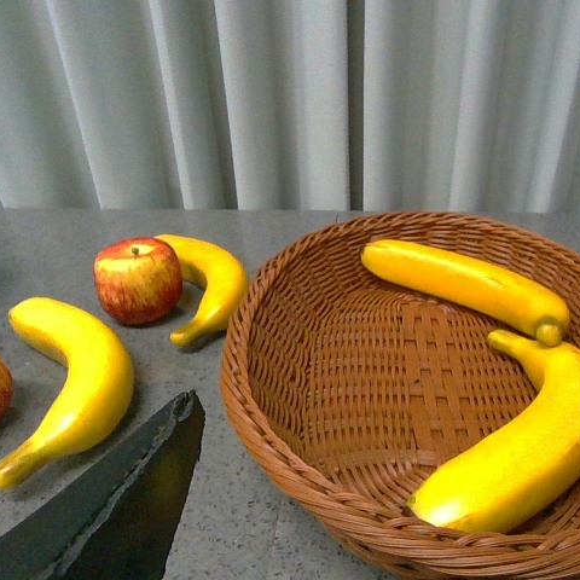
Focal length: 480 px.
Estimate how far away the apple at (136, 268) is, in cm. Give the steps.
Actual size ≈ 7.0 cm
Edge pixels: (132, 238), (144, 322)
Size in the image = √((144 - 132)² + (322 - 238)²) = 85 px
Distance from the camera = focal length × actual size / size in the image = 480 × 7.0 / 85 = 39.5 cm
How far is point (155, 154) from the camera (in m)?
0.66
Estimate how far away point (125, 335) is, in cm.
39.4
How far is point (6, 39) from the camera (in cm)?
57.9
